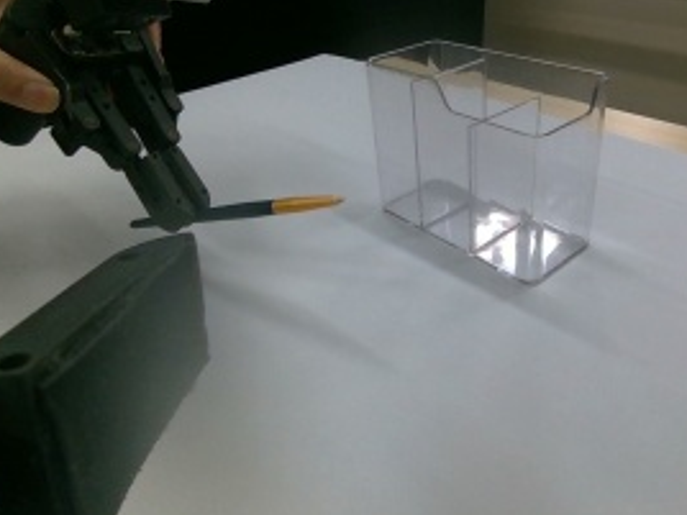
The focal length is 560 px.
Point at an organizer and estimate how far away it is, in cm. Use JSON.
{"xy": [455, 131], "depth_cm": 28.6}
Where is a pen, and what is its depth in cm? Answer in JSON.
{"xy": [296, 203], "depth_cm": 26.5}
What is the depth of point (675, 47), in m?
1.46
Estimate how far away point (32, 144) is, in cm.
50.6
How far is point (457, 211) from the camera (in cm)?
31.0
